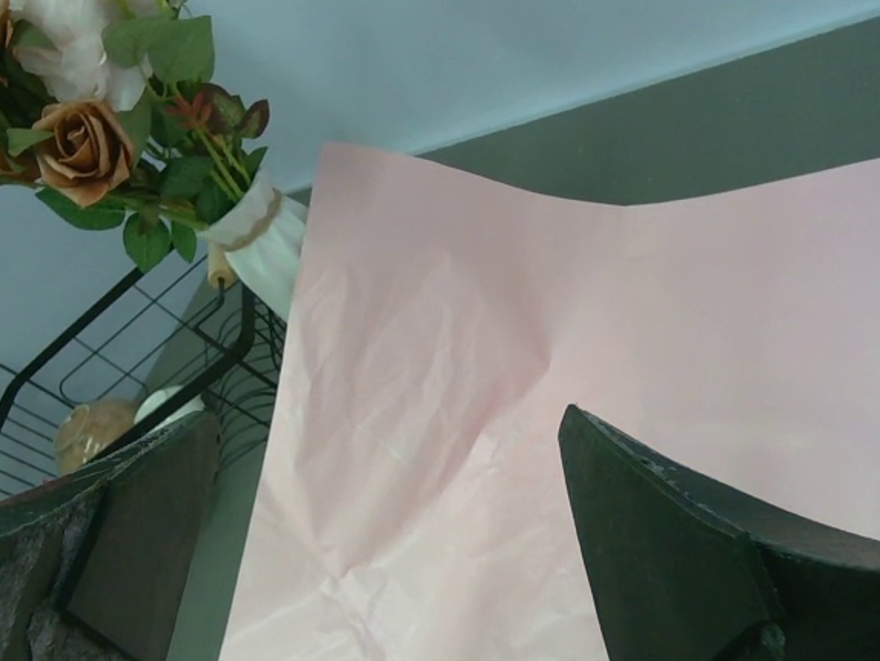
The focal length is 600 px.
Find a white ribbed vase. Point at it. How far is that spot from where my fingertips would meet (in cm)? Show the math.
Where the fingertips would meet: at (388, 422), depth ≈ 14.9 cm
White ribbed vase: at (263, 246), depth ≈ 44.1 cm
Ahead = object depth - fingertip depth = 44.1 - 14.9 = 29.2 cm
Right of the fingertips ≈ -9.9 cm
Down from the fingertips ≈ -8.9 cm
Straight-line distance = √(ahead² + right² + down²) = √(29.2² + (-9.9)² + (-8.9)²) = 32.1 cm
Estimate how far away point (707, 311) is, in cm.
43.7
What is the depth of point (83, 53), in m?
0.289
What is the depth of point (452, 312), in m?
0.471
